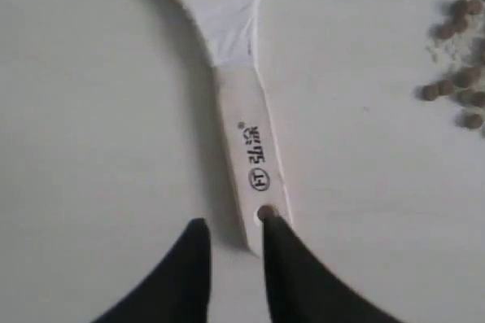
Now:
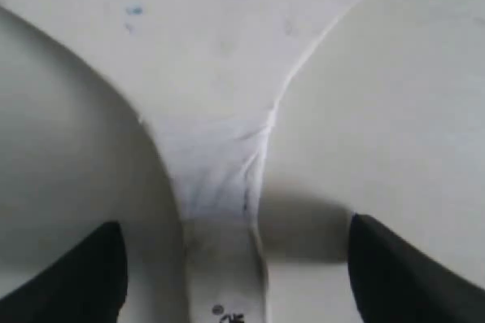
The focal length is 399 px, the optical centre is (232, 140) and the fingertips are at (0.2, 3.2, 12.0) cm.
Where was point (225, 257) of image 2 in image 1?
[241, 88]
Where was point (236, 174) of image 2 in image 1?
[241, 31]
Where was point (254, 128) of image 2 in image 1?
[248, 2]
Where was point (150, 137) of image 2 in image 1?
[190, 17]
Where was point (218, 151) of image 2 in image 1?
[229, 19]
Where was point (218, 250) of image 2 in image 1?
[236, 84]
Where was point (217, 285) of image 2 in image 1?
[239, 108]
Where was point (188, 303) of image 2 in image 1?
[222, 123]
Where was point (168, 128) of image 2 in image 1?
[199, 7]
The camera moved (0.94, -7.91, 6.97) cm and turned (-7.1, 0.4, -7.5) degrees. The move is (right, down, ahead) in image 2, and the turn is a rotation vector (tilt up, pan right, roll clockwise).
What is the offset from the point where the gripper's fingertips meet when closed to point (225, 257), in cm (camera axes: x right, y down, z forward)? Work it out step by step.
Same point in image 1: (241, 88)
Lens distortion: small
With the camera's turn undone = (241, 88) rotated by (7.1, -0.4, 7.5) degrees = (249, 38)
Shift in y = 38 − 257 = -219 px
Pixels from centre = 38 − 140 = -102 px
Depth = (focal length × move down − pixels from centre × move ahead) ÷ shift = (399 × (-7.91) − (-102) × 6.97) ÷ (-219) = (-3156.09 − (-710.94)) ÷ (-219) = -2445.15 ÷ (-219) = 11.2 cm
Right of the camera = (x − centre x) × depth ÷ focal length = (225 − 232) × 11.2 ÷ 399 = -0.2 cm
Down from the camera = (y − centre y) × depth ÷ focal length = (257 − 140) × 11.2 ÷ 399 = 3.3 cm
Offset = (right, down, depth) − fingertips = (-0.2, 3.3, 11.2) − (0.2, 3.2, 12.0) = (-0.4, 0.1, -0.8) cm
Between the fingers? yes
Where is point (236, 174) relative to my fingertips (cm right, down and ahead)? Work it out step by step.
Same point in image 1: (241, 31)
Lens distortion: small
With the camera's turn undone = (241, 31) rotated by (7.1, -0.4, 7.5) degrees = (257, -22)
Shift in y = -22 − 174 = -196 px
Pixels from centre = -22 − 140 = -162 px
Depth = (focal length × move down − pixels from centre × move ahead) ÷ shift = (399 × (-7.91) − (-162) × 6.97) ÷ (-196) = (-3156.09 − (-1129.14)) ÷ (-196) = -2026.95 ÷ (-196) = 10.3 cm
Right of the camera = (x − centre x) × depth ÷ focal length = (236 − 232) × 10.3 ÷ 399 = 0.1 cm
Down from the camera = (y − centre y) × depth ÷ focal length = (174 − 140) × 10.3 ÷ 399 = 0.9 cm
Offset = (right, down, depth) − fingertips = (0.1, 0.9, 10.3) − (0.2, 3.2, 12.0) = (-0.1, -2.3, -1.7) cm
Between the fingers? no
